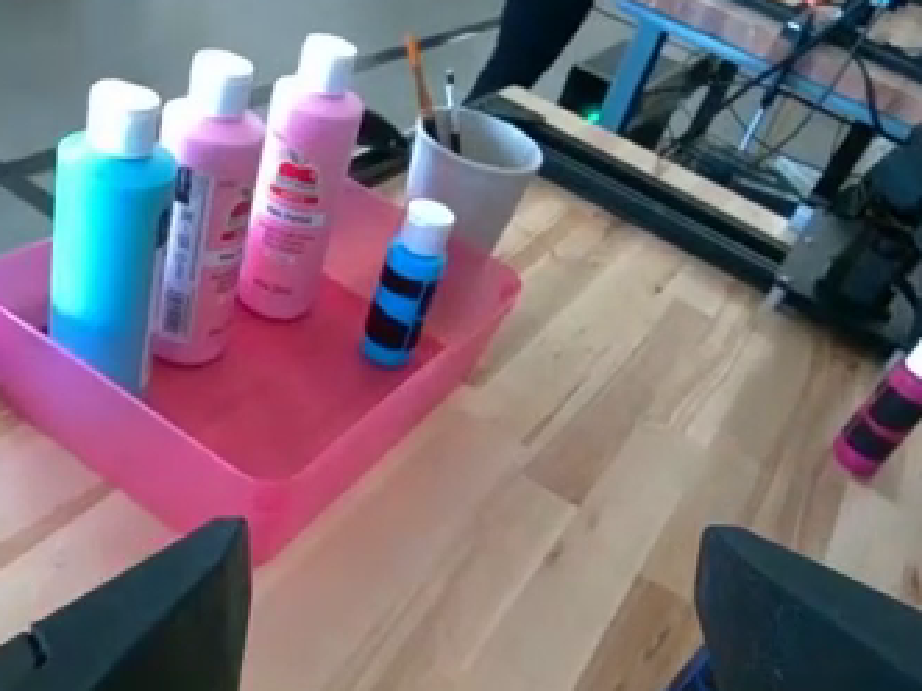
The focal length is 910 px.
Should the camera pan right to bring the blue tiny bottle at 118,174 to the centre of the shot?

no

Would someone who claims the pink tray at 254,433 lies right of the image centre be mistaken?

yes

